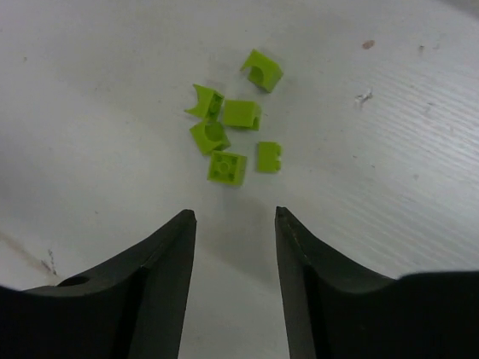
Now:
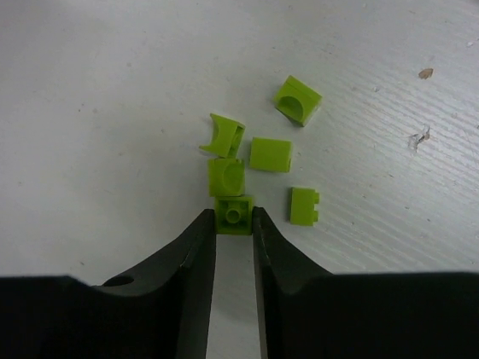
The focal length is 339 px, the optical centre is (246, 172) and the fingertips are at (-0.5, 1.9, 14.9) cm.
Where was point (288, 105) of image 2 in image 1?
[255, 75]
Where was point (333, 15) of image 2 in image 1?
[293, 2]
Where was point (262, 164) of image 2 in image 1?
[231, 121]
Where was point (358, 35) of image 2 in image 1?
[313, 17]
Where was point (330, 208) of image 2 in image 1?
[292, 159]
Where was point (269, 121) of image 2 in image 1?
[241, 89]
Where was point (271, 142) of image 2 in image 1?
[238, 103]
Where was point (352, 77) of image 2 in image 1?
[308, 51]
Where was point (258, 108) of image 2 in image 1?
[232, 80]
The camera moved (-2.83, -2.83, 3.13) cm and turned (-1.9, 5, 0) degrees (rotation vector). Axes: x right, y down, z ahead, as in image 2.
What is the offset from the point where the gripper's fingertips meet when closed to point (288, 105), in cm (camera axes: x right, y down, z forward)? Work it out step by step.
In image 1: (255, 75)
Lens distortion: small
Corrected for the turn = (255, 75) rotated by (1.9, -5, 0) degrees = (225, 63)
Shift in x = 225 - 288 = -63 px
Pixels from centre = 225 - 246 = -21 px
Depth = (focal length · move right - pixels from centre · move ahead) / shift = (339 · (-2.83) - (-21) · 3.13) / (-63) = (-959.37 - (-65.73)) / (-63) = -893.64 / (-63) = 14.2 cm
Right of the camera = (x - centre x) · depth / focal length = (288 - 246) · 14.2 / 339 = 1.8 cm
Down from the camera = (y - centre y) · depth / focal length = (105 - 172) · 14.2 / 339 = -2.8 cm
Offset = (right, down, depth) - fingertips = (1.8, -2.8, 14.2) - (-0.5, 1.9, 14.9) = (2.3, -4.7, -0.7) cm
Would the fingertips close on that exact spot? no
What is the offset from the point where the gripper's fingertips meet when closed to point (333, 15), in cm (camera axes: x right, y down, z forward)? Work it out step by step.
In image 1: (293, 2)
Lens distortion: small
Corrected for the turn = (293, 2) rotated by (1.9, -5, 0) degrees = (264, -11)
Shift in x = 264 - 333 = -69 px
Pixels from centre = 264 - 246 = 18 px
Depth = (focal length · move right - pixels from centre · move ahead) / shift = (339 · (-2.83) - 18 · 3.13) / (-69) = (-959.37 - 56.34) / (-69) = -1015.71 / (-69) = 14.7 cm
Right of the camera = (x - centre x) · depth / focal length = (333 - 246) · 14.7 / 339 = 3.8 cm
Down from the camera = (y - centre y) · depth / focal length = (15 - 172) · 14.7 / 339 = -6.8 cm
Offset = (right, down, depth) - fingertips = (3.8, -6.8, 14.7) - (-0.5, 1.9, 14.9) = (4.3, -8.7, -0.2) cm
Would the fingertips close on that exact spot? no
